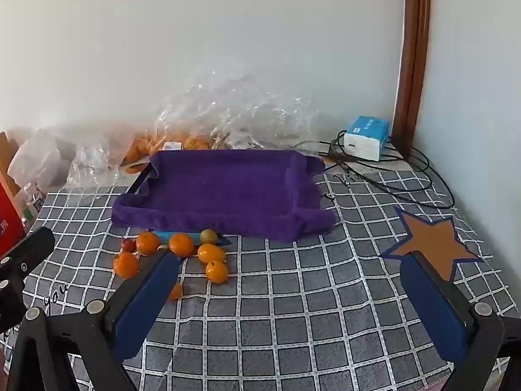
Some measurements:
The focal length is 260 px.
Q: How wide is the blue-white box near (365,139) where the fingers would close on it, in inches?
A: 3.8 inches.
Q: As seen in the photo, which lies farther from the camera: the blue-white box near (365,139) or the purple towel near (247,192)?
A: The blue-white box.
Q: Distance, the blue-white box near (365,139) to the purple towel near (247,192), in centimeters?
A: 29.3 centimeters.
